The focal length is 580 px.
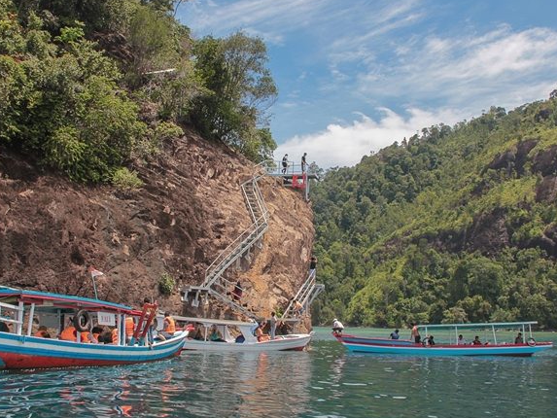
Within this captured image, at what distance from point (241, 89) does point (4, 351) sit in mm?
34808

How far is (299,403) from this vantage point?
15248mm

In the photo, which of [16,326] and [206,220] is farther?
[206,220]

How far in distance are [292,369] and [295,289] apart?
20.7m

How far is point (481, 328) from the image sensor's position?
140 ft

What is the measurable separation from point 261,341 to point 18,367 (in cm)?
1905

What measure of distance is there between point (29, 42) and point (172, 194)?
12.3 meters

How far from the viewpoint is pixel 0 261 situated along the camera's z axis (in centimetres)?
2778

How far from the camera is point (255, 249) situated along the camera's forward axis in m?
42.5

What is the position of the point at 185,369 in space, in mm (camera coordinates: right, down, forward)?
(-3650, 6285, 22456)

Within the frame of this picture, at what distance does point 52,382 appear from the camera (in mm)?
16768

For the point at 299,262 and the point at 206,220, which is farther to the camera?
the point at 299,262

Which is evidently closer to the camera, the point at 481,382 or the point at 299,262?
the point at 481,382

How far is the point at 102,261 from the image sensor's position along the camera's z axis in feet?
103

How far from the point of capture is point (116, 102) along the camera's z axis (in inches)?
1324

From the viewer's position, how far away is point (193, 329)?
112ft

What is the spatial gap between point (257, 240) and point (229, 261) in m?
4.17

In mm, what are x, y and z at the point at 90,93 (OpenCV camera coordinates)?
(-10853, -6657, 33207)

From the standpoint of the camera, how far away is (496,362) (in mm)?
34810

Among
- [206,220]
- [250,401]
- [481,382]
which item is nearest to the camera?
[250,401]

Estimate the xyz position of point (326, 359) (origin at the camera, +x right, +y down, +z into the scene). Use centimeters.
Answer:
(270, 856, 3307)

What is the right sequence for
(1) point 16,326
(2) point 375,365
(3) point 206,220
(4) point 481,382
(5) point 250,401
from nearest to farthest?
(5) point 250,401 → (1) point 16,326 → (4) point 481,382 → (2) point 375,365 → (3) point 206,220

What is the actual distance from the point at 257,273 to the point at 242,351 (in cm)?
852
